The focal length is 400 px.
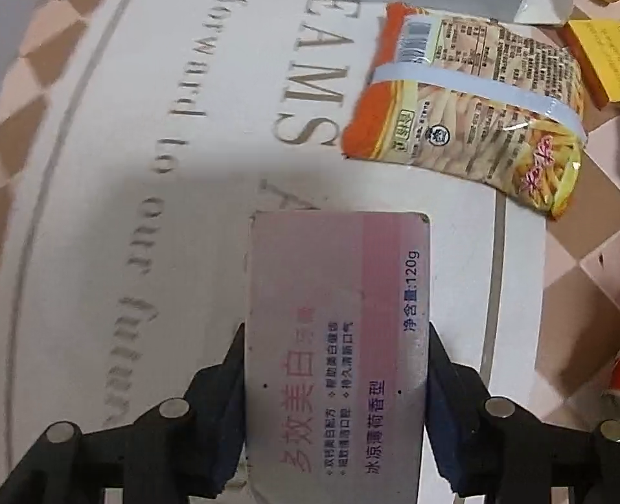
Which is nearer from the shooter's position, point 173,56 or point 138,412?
point 138,412

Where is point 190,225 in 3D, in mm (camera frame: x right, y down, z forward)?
(-50, -11, 162)

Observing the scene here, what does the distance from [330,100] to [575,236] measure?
124 millimetres

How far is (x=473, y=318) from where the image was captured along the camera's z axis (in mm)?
144

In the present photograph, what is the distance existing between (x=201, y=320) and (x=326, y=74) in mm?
121

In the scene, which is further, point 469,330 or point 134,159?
point 134,159

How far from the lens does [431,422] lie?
0.089 meters

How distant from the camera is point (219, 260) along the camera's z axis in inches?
6.22

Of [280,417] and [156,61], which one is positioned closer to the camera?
[280,417]

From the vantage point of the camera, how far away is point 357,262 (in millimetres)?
94

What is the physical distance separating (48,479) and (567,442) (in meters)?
0.105

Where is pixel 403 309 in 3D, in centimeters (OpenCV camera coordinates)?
(2.2, 1.4, 9.2)

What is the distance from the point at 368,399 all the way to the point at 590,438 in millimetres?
53

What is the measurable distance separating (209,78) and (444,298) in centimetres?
14.6

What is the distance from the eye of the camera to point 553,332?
0.457 ft

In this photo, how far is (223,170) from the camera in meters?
0.165

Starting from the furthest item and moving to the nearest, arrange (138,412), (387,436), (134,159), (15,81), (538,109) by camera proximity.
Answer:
(15,81) → (134,159) → (138,412) → (538,109) → (387,436)

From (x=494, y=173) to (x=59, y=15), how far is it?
0.955ft

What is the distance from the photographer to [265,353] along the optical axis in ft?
0.304

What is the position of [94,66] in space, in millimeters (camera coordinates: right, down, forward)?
(-125, -103, 186)

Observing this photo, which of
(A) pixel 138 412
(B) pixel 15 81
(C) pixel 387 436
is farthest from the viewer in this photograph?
(B) pixel 15 81

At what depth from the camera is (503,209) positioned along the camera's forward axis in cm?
15.0

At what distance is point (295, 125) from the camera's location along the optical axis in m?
0.166
